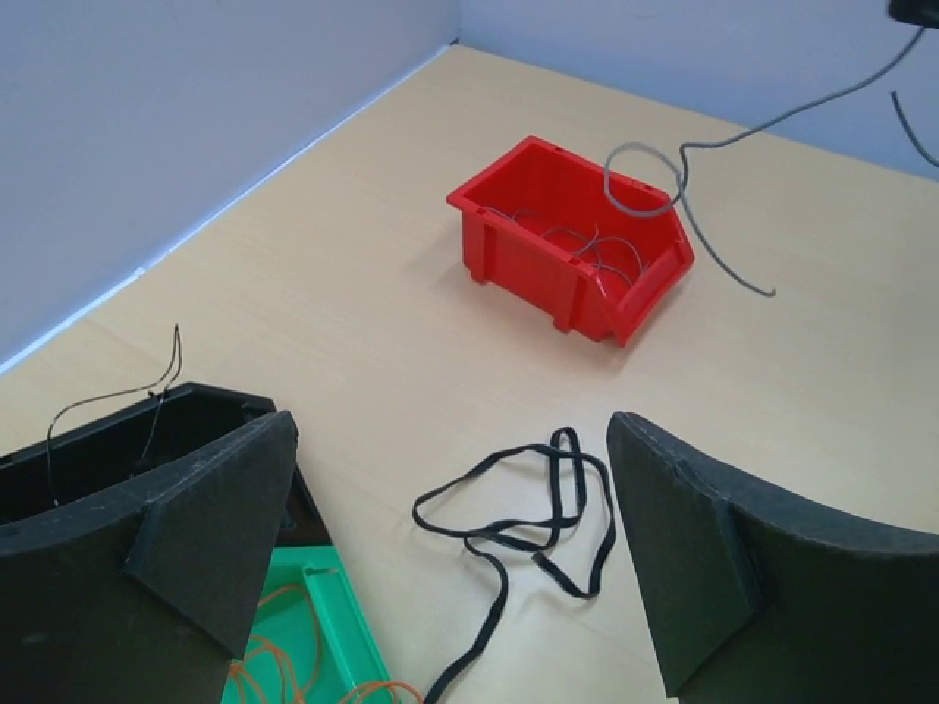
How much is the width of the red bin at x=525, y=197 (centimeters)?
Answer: 12.6 centimeters.
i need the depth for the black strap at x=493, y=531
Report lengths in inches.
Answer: 14.9 inches.
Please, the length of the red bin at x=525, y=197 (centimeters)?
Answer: 18.5 centimeters.
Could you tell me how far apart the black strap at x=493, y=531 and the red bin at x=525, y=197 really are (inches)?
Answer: 12.7 inches.
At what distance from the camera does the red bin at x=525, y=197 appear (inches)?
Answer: 21.6 inches.
